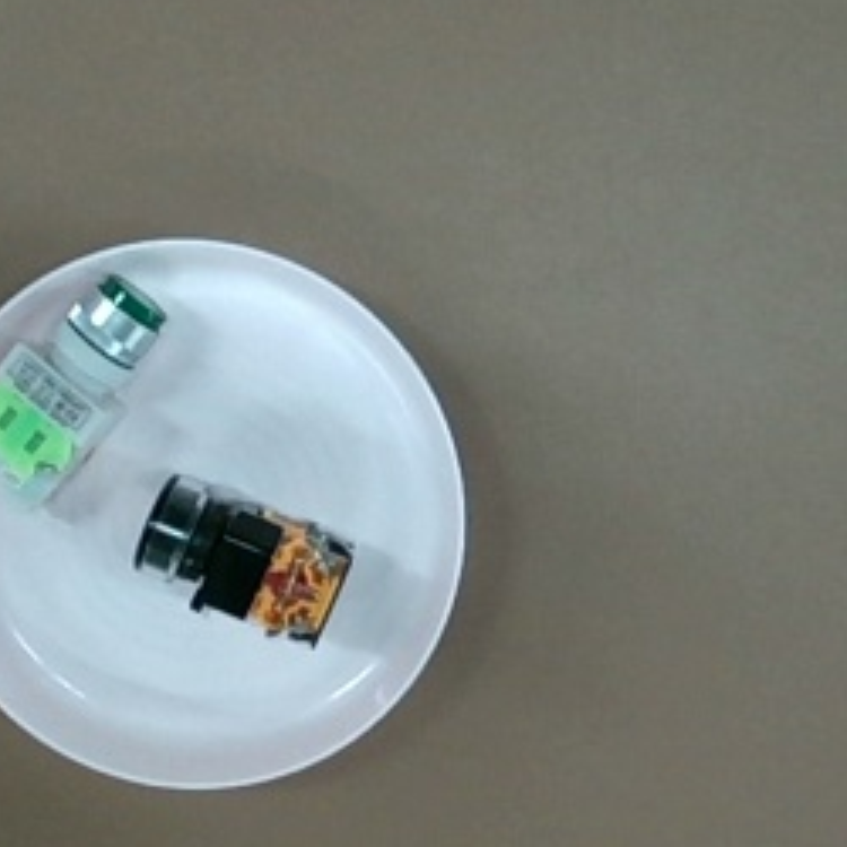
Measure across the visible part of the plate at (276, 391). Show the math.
Physical size: about 18.5 cm
Opposite edges: (189, 242), (189, 787)
Size in pixels = 787 - 242 = 545 px
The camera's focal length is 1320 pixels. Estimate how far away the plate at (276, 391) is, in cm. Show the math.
Depth = focal length * physical size / size in pixels = 1320 * 18.5 / 545 = 44.8 cm
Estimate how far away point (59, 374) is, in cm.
41.7
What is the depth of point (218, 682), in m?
0.458
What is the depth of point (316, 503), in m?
0.446
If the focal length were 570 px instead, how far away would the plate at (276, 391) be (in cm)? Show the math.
Depth = focal length * physical size / size in pixels = 570 * 18.5 / 545 = 19.3 cm
